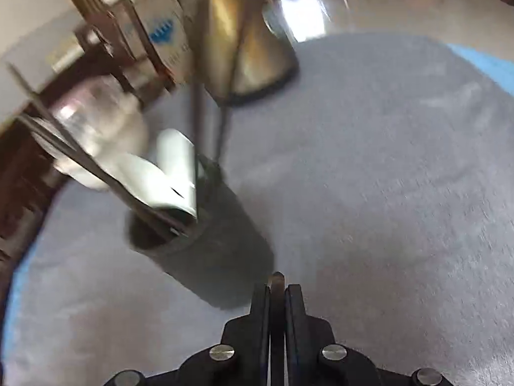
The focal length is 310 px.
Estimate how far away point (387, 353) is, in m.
0.18
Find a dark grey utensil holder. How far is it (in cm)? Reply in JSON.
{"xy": [222, 255], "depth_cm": 19.2}
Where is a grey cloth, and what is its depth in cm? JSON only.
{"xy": [427, 212], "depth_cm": 23.1}
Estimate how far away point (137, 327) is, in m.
0.26
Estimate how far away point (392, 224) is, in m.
0.24
